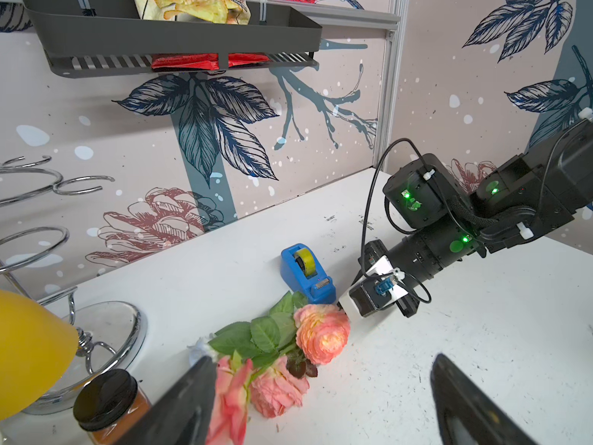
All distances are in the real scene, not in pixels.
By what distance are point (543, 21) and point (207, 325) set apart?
853 millimetres

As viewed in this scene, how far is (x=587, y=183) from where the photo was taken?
0.702ft

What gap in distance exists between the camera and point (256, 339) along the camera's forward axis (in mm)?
326

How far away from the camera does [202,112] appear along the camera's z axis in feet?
1.874

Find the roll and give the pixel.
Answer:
(305, 259)

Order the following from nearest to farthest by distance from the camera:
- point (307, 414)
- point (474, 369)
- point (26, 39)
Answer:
1. point (307, 414)
2. point (474, 369)
3. point (26, 39)

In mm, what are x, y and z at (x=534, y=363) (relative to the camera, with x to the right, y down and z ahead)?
(333, 185, 328)

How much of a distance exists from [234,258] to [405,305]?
1.168 ft

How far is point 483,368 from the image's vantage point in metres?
0.330

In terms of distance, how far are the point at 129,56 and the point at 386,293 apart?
0.413m

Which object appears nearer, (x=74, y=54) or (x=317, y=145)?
(x=74, y=54)

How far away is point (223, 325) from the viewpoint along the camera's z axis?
0.419 metres

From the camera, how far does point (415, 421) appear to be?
0.955 feet

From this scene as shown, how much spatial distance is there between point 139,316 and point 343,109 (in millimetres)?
709

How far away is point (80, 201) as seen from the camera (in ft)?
1.674

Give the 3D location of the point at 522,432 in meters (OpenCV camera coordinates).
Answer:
(0.055, 0.048, 0.058)

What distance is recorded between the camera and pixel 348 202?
72.0cm

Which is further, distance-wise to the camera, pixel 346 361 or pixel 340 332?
pixel 346 361
